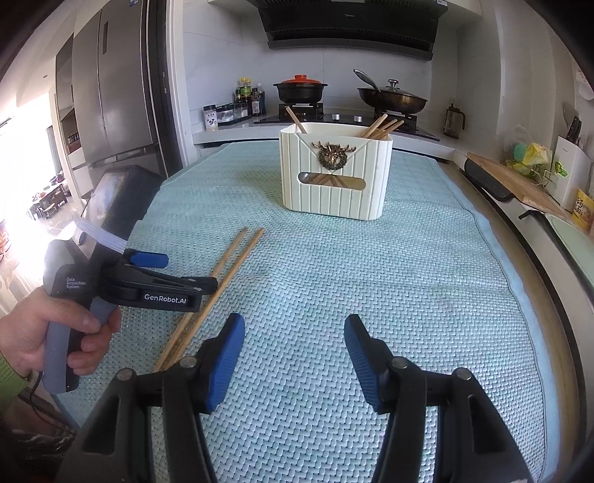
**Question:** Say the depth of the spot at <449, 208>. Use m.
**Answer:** Estimated at 0.341 metres.

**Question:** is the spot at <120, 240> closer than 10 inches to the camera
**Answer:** yes

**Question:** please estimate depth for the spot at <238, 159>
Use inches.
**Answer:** It's roughly 23.2 inches from the lens.

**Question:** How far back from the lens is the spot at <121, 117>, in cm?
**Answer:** Roughly 71.2 centimetres from the viewpoint.

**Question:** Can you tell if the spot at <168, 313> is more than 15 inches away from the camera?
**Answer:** no

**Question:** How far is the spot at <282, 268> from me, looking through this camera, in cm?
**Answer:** Close to 25.5 centimetres.

